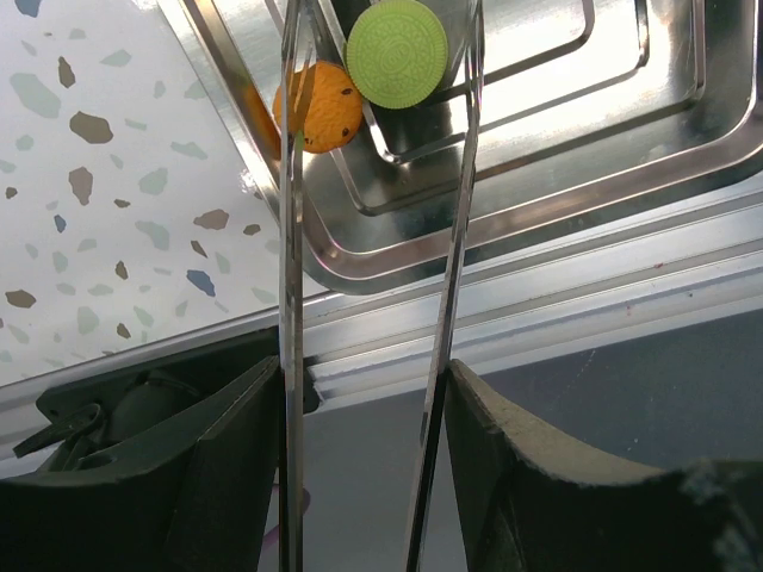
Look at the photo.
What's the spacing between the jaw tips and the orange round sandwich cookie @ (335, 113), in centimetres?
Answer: 13.0 centimetres.
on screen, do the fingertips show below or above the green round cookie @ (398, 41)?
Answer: Below.
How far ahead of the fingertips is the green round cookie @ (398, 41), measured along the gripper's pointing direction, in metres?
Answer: 0.132 metres.
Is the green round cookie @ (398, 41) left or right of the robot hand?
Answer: Right.
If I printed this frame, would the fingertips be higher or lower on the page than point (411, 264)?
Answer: Lower.
